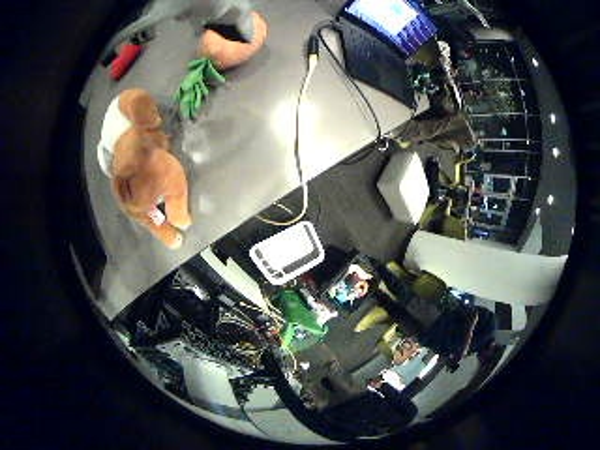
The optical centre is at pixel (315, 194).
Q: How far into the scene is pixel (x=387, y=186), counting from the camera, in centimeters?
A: Around 113.7 cm
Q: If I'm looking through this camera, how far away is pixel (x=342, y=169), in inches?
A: Around 44.4 in
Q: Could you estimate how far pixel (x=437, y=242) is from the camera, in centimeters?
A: Around 142.3 cm
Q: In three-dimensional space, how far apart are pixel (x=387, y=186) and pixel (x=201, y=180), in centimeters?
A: Around 123.8 cm
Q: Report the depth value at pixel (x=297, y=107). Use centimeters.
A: Around 22.0 cm
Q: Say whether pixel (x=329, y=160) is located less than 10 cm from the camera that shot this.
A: No
